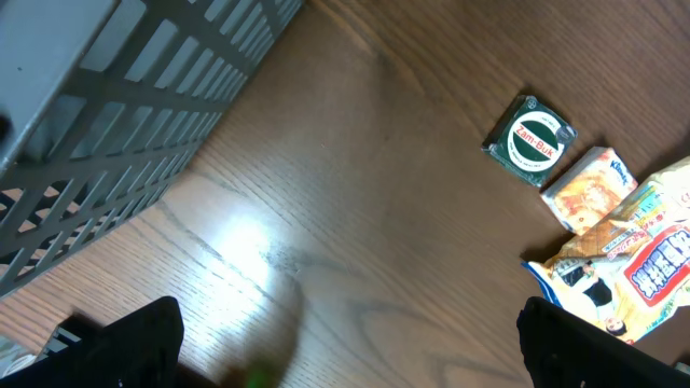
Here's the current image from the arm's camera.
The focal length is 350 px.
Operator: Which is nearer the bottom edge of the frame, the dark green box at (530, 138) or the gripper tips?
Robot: The gripper tips.
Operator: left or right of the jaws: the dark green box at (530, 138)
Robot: Right.
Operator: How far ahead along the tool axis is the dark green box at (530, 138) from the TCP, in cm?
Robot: 25 cm.
